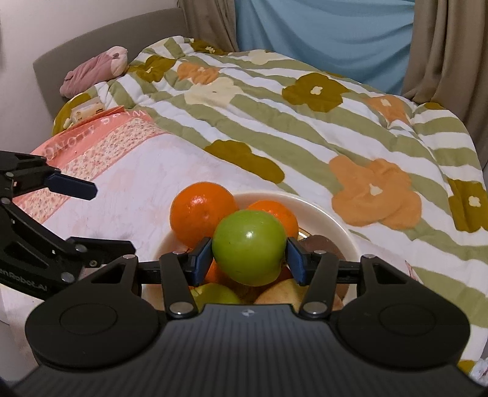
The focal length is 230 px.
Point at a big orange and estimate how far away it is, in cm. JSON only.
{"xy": [202, 214], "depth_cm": 18.1}
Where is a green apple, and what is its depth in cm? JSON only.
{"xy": [249, 247], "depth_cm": 11.7}
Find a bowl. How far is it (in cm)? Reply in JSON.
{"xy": [325, 222], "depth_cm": 21.5}
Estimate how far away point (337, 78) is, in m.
0.952
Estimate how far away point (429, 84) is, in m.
0.663
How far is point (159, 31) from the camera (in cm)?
116.2
